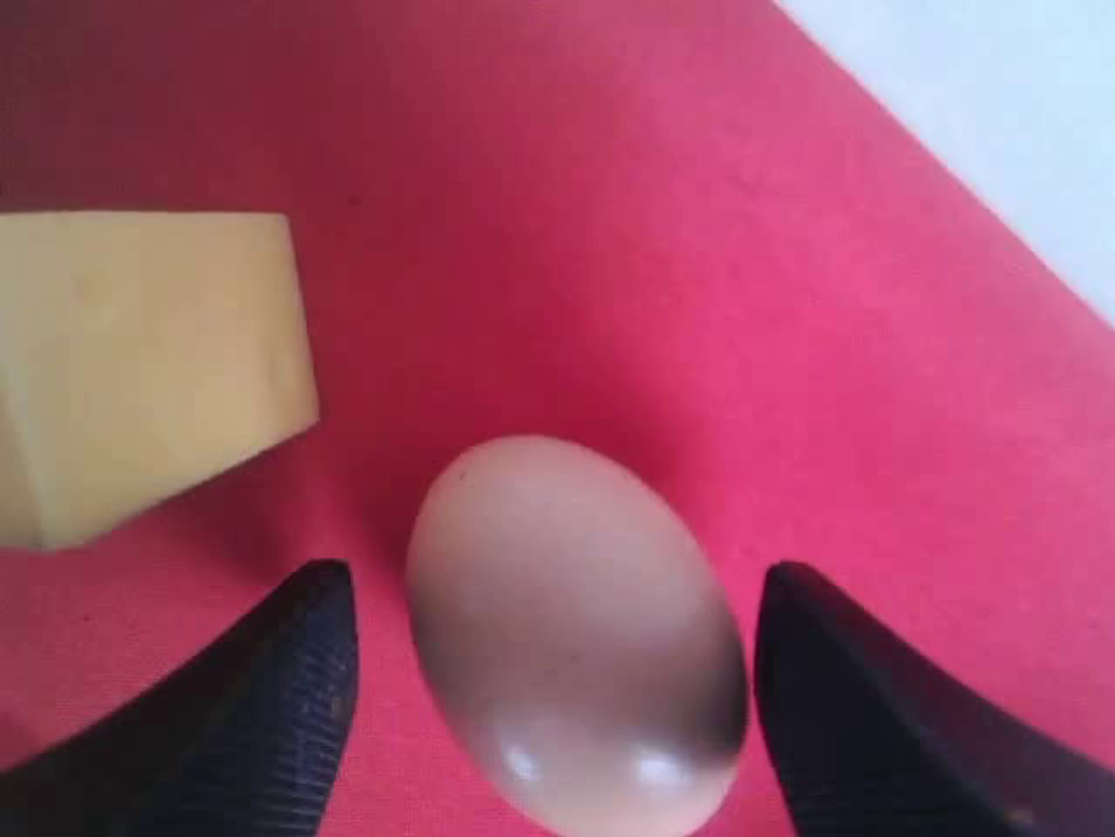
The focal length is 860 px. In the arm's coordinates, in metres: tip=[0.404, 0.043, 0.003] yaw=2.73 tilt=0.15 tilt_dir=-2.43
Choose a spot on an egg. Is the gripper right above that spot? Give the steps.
Egg: at (575, 630)
Going straight down, the gripper lands at: (564, 626)
Offset right in the picture ≈ 0.000 m
Offset up in the picture ≈ 0.010 m
Picture right, in the arm's axes = (cos(yaw), sin(yaw)) = (cos(2.73), sin(2.73)) = (-0.916, 0.400)
Picture up, in the arm's axes = (-sin(yaw), cos(yaw)) = (-0.400, -0.916)
Move = offset right * picture right + offset up * picture up = 0.000 * (-0.916, 0.400) + 0.010 * (-0.400, -0.916) = (-0.004, -0.009) m
New position = tip + move = (0.404, 0.043) + (-0.004, -0.009) = (0.400, 0.034) m
Length of the move = sqrt((-0.004)^2 + (-0.009)^2) = 0.010 m
Lined up (within 0.02 m)? 0.010 < 0.02, so yes
